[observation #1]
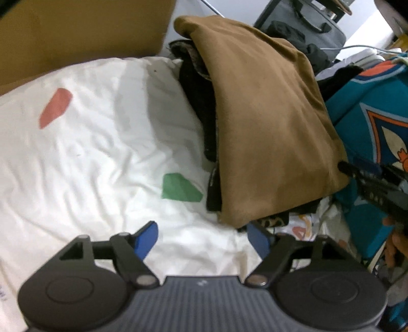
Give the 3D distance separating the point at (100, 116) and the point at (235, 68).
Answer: Approximately 18.7 centimeters.
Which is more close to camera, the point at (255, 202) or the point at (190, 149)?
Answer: The point at (255, 202) is closer.
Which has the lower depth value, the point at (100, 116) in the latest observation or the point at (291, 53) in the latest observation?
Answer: The closer one is the point at (100, 116) in the latest observation.
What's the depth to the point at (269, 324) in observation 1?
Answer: 3.8 centimeters or so.
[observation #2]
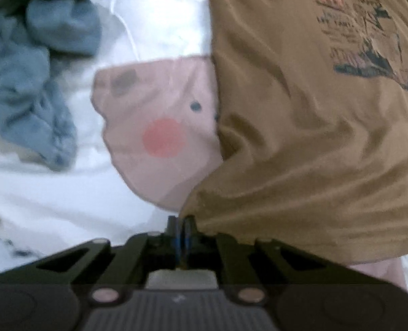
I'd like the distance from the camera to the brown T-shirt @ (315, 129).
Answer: Close to 23.4 centimeters.
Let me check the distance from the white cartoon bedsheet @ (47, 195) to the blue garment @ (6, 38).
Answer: They're about 15.2 centimeters apart.
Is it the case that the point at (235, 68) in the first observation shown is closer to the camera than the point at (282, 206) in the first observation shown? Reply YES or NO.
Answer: YES
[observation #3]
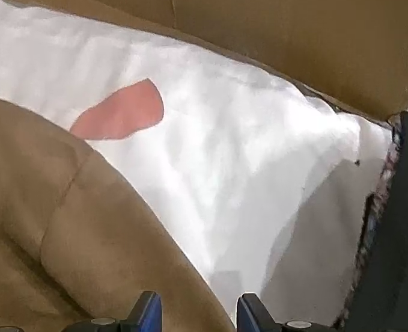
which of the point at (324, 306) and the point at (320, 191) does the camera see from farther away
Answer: The point at (320, 191) is more distant.
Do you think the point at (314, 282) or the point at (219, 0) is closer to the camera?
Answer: The point at (314, 282) is the nearer one.
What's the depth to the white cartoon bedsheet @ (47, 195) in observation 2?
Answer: 19.3 centimeters, roughly.
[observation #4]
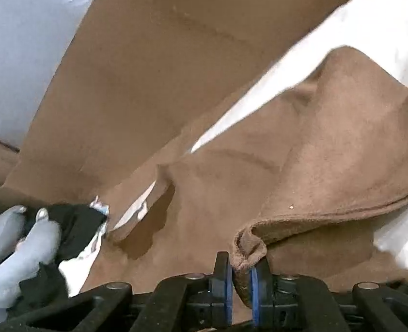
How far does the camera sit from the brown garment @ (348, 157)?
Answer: I'd estimate 23.6 centimeters.
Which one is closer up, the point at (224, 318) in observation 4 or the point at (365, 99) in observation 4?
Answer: The point at (224, 318) in observation 4 sits closer.
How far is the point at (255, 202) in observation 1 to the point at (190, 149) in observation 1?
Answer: That's roughly 10.6 centimeters.
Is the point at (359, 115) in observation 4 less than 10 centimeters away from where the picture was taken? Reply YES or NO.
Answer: NO
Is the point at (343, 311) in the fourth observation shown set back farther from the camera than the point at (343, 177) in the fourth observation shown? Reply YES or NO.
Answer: NO
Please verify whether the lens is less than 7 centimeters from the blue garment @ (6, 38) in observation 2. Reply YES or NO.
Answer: NO
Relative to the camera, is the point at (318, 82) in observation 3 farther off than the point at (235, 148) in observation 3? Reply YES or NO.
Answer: YES
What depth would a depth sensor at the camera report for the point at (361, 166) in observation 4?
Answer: I'd say 23.0 centimeters.
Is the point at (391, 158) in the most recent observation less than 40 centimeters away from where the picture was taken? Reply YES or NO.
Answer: YES
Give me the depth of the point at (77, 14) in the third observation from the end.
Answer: 17.9 centimeters from the camera.
